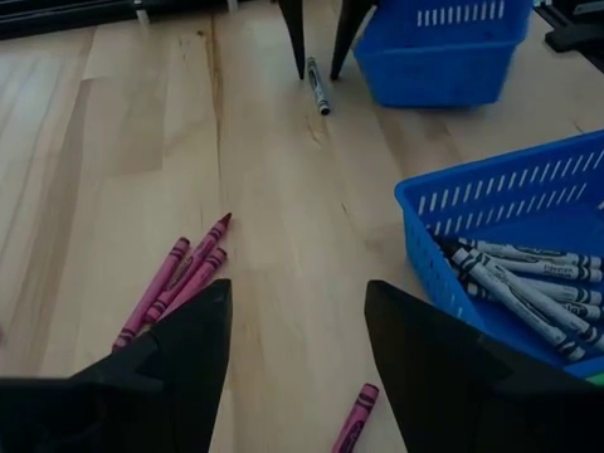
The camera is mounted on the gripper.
Query: depth of the point at column 230, row 140
[mm] Just the number.
Result: 336
Query: depth of the point at column 539, row 191
[mm] Just the number.
Result: 259
Query: depth of the point at column 349, row 215
[mm] Just the number.
Result: 284
Query: depth of the point at column 313, row 399
[mm] Just the number.
Result: 212
Query: depth of the point at column 592, row 301
[mm] Just the number.
Result: 233
